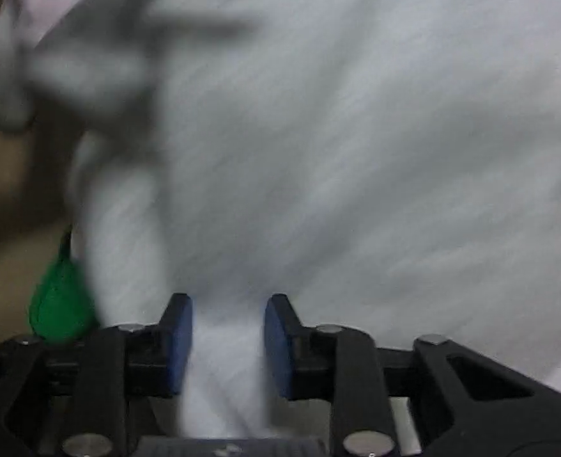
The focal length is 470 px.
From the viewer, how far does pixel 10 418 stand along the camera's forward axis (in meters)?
0.060

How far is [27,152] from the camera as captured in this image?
31.04 inches

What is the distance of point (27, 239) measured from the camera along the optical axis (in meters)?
0.725

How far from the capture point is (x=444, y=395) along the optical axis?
73 mm

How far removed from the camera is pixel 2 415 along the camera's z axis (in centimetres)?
5.8

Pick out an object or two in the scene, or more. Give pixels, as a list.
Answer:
- green tag [59, 294]
- white garment [365, 146]

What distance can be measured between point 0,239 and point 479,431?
83.6 centimetres

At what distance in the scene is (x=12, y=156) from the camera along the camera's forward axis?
784 millimetres

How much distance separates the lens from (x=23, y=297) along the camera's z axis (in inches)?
27.06

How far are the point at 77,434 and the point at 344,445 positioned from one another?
3.7 cm

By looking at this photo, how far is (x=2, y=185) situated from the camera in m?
0.759

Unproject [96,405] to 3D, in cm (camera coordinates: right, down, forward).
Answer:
(-2.7, 2.8, 6.5)

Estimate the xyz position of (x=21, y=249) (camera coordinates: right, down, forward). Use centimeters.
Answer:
(-43.5, 4.3, 71.7)
